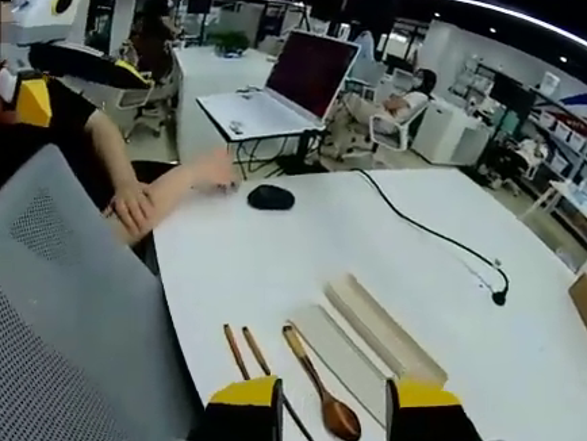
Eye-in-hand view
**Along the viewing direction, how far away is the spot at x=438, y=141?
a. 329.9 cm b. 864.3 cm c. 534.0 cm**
a

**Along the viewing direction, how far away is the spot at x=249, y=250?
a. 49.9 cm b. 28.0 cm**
a

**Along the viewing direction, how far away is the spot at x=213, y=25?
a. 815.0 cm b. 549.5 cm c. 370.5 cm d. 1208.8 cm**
c

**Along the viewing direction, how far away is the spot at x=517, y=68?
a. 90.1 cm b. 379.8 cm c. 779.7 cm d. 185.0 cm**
b

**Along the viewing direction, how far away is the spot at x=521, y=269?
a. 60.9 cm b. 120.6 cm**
a

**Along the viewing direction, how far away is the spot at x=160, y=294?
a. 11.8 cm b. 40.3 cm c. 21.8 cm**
b

